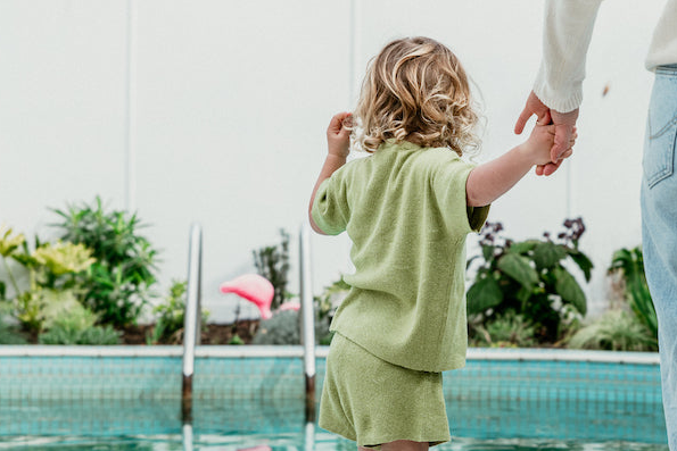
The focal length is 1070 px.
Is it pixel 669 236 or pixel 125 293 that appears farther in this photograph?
pixel 125 293

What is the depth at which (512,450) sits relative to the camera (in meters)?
4.15

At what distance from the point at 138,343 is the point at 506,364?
8.17ft

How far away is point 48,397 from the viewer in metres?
5.46

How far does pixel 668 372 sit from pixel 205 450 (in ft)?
9.92

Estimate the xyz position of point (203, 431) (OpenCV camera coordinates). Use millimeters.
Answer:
(-572, 874, 4569)

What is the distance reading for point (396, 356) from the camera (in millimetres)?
1922

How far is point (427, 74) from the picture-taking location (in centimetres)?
202

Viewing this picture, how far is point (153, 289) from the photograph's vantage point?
7510 mm

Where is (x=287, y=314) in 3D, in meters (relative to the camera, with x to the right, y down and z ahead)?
(-0.31, 0.54, 6.47)

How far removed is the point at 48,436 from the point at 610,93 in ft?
15.9

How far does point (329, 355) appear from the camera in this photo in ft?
6.87

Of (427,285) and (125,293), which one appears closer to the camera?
(427,285)

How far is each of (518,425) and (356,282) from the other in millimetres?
2976

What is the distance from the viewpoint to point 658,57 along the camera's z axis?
1.28 meters

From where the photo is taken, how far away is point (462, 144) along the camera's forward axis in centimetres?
209

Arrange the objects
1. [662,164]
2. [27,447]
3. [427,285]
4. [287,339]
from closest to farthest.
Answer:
1. [662,164]
2. [427,285]
3. [27,447]
4. [287,339]

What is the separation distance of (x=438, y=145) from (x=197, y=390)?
371 cm

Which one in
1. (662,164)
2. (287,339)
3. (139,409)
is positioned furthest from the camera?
(287,339)

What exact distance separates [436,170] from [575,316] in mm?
5251

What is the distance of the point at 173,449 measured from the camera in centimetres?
416

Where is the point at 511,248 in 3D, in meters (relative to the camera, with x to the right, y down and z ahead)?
(1.10, 0.14, 6.74)

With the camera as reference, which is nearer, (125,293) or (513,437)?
(513,437)
